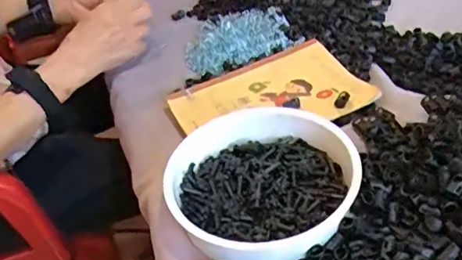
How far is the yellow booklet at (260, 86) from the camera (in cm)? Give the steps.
Opposite edges: (184, 134), (348, 70)
True size ≈ 20.3 cm
Size in pixels = √((348 − 184)² + (134 − 70)²) = 176 px
Focal length ≈ 510 px
Distance = focal length × true size ÷ size in pixels = 510 × 20.3 ÷ 176 = 58.8 cm
